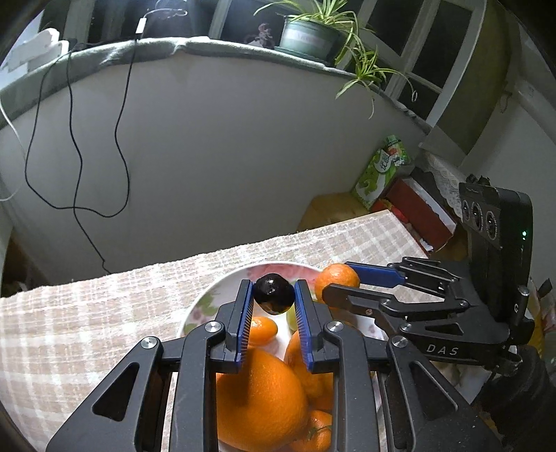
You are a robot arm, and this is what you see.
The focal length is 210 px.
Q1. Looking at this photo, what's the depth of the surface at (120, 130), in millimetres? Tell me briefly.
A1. Around 275 millimeters.

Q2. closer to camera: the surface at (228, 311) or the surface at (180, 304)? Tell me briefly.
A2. The surface at (228, 311).

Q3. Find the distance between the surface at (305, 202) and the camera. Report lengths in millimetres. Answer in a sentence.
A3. That's 775 millimeters.

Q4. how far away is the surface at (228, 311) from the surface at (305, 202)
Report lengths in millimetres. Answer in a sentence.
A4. I'd say 711 millimeters.

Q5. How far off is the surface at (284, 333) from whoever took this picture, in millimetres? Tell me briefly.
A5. Depth: 175 millimeters.

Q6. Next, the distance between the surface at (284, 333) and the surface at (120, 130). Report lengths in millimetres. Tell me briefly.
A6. Around 401 millimeters.

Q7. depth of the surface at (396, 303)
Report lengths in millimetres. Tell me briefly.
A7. 116 millimeters or so.

